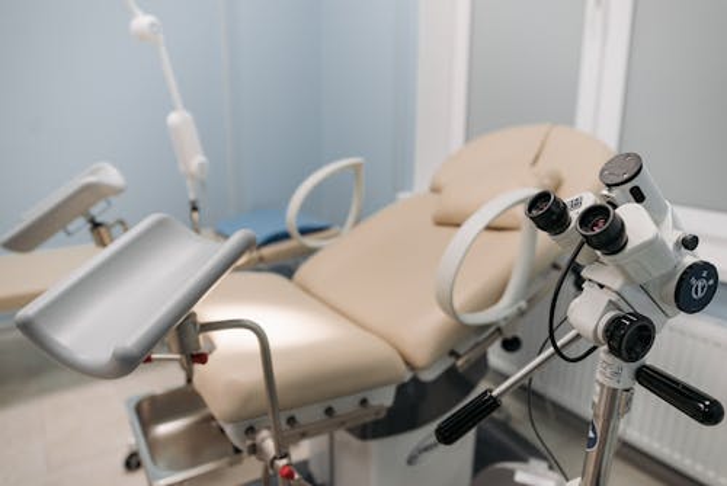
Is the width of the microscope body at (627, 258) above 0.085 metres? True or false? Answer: True
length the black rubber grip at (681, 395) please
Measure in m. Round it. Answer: 0.12 metres
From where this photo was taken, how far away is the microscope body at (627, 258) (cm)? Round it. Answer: 104 centimetres
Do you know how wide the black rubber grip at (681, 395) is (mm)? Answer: 31 millimetres
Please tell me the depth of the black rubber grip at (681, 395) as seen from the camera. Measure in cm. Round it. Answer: 104 centimetres
